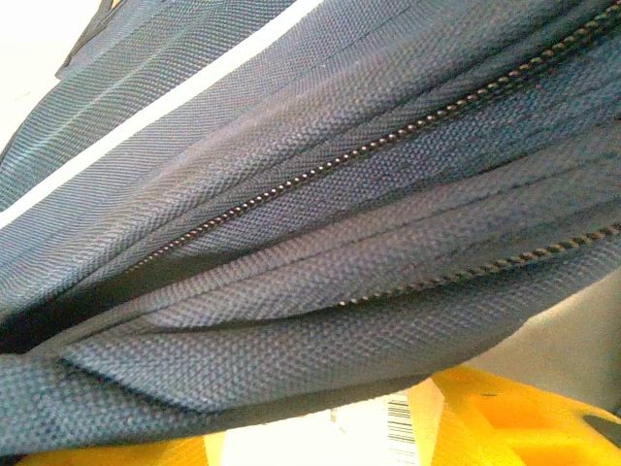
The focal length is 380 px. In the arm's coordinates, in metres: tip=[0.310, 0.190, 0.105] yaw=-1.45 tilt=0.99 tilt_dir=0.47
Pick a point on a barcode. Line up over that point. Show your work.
Barcode: pixel (400, 425)
Going straight down, the gripper lands at: (318, 378)
Error right in the picture: about -0.006 m, ignoring height (the point only appears right of the landing spot because of the viewpoint)
Error up in the picture: about -0.013 m
Picture right, in the arm's axes = (cos(yaw), sin(yaw)) = (cos(-1.45), sin(-1.45)) = (0.121, -0.993)
Picture up, in the arm's axes = (-sin(yaw), cos(yaw)) = (0.993, 0.121)
Move = error right * picture right + error up * picture up = -0.006 * (0.121, -0.993) + (-0.013) * (0.993, 0.121) = (-0.014, 0.004) m
Target = tip + move = (0.310, 0.190) + (-0.014, 0.004) = (0.296, 0.194) m
Distance to move = sqrt((-0.014)^2 + 0.004^2) = 0.015 m
Already lined up (within 0.02 m)? 0.015 < 0.02, so yes
